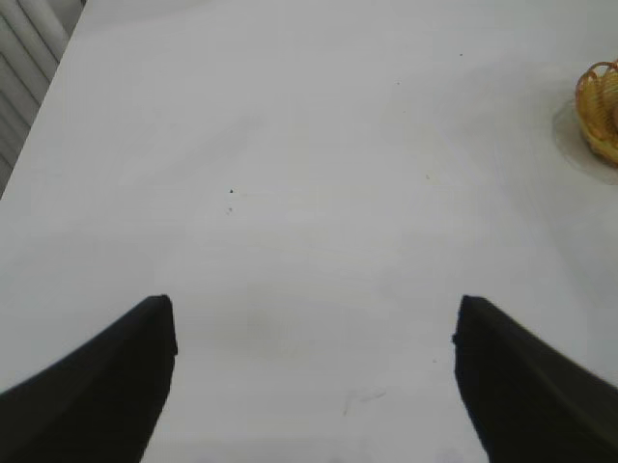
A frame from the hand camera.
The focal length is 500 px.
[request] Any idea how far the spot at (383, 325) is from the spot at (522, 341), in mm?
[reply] about 271 millimeters
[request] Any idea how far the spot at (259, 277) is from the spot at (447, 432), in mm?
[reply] about 171 millimeters
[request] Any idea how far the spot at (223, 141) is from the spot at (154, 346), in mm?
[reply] about 379 millimeters
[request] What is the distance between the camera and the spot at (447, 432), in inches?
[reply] about 12.6 inches
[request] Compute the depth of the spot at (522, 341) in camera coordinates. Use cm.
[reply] about 9.7 centimeters
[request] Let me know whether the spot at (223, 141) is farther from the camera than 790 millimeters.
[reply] nope
